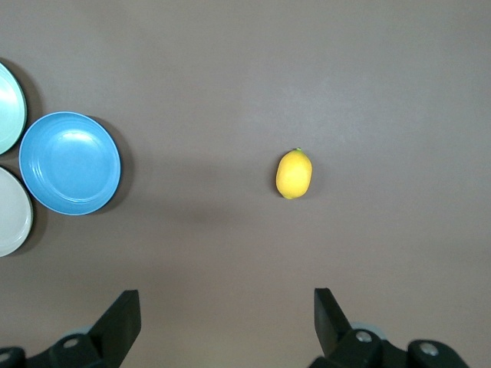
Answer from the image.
Input: Which would use up less space in a suitcase: the lemon @ column 294, row 174 or the blue plate @ column 69, row 156?
Output: the lemon
Input: Would someone be mistaken to describe the lemon @ column 294, row 174 as bigger than the blue plate @ column 69, row 156?
Output: yes
